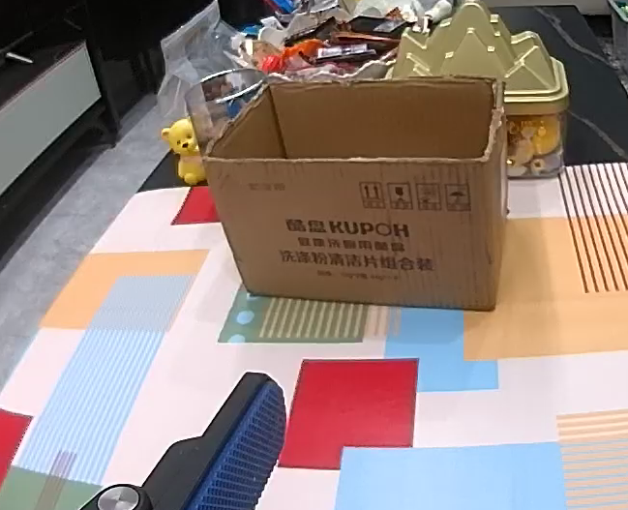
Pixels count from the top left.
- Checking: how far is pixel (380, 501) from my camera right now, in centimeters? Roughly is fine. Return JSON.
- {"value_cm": 37}
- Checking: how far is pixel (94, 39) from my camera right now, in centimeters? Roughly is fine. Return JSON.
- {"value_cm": 187}
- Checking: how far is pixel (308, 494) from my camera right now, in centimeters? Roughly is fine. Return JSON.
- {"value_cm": 39}
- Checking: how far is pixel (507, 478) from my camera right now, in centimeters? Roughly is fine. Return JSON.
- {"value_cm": 36}
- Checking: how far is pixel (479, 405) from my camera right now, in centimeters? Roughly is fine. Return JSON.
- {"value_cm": 41}
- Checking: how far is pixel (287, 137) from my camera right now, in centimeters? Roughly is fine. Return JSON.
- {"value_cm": 61}
